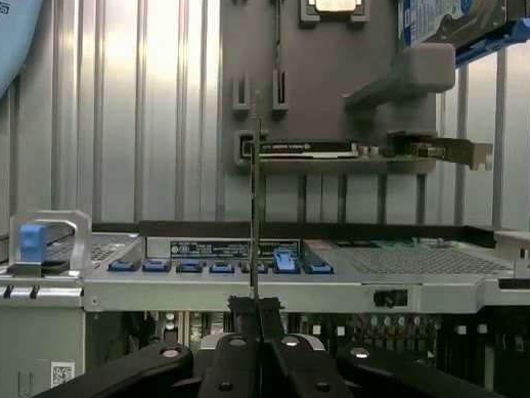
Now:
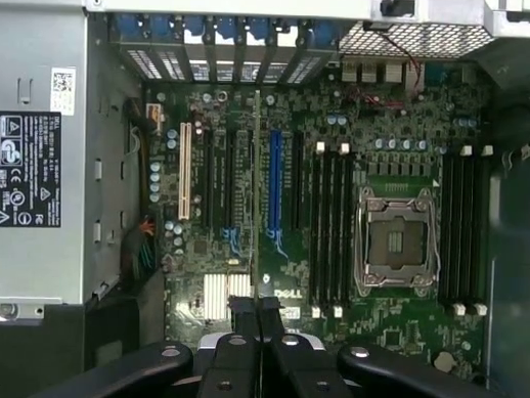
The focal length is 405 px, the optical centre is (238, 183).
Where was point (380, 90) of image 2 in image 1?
hidden
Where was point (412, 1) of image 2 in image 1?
[405, 291]
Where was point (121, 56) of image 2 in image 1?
hidden
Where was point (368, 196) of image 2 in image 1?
hidden
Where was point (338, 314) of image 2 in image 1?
out of view
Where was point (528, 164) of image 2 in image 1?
[522, 356]
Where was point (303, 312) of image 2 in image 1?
out of view
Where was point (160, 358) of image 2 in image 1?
on the gripper
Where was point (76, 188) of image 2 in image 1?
out of view
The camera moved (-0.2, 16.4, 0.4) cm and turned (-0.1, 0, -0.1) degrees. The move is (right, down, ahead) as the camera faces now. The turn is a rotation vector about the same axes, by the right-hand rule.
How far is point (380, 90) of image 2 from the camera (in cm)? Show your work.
In image 1: hidden, so can't triangulate
Depth: about 37.4 cm
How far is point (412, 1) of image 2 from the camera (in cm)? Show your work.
In image 1: (405, 291)
Lens distortion: small
Corrected for the turn = (405, 291) rotated by (0.1, 0, 0.1) degrees = (405, 291)
Parallax in y = 291 - 1 = 290 px
Pixels from centre = 291 - 183 = 108 px
Depth = (focal length * move down - pixels from centre * move ahead) / parallax = (405 * 16.4 - 108 * 0.4) / 290 = (6642 - 43.2) / 290 = 6598.8 / 290 = 22.8 cm
